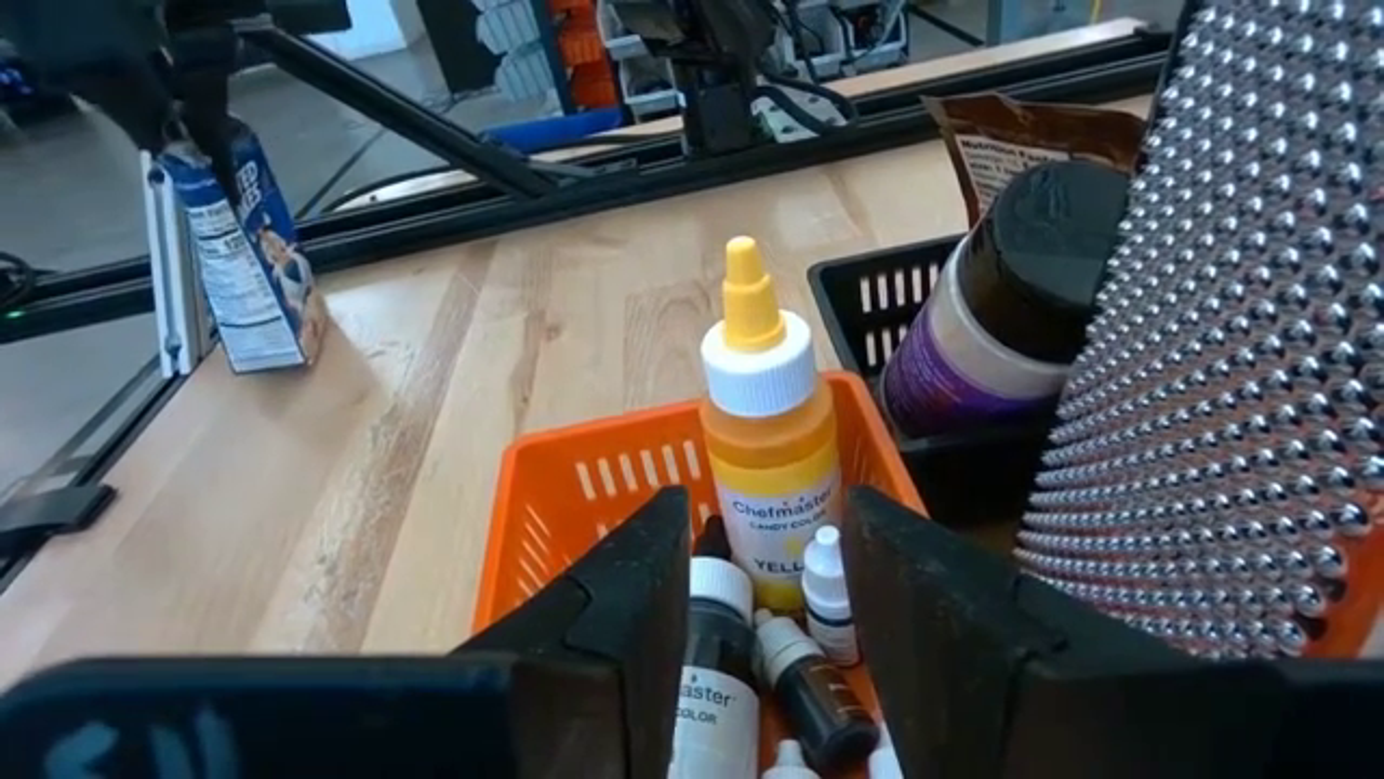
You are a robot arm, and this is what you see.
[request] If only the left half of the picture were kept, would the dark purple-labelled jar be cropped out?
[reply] yes
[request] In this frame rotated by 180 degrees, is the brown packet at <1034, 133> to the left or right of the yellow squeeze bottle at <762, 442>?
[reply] left
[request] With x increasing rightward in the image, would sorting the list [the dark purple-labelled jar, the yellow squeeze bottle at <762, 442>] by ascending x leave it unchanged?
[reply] no
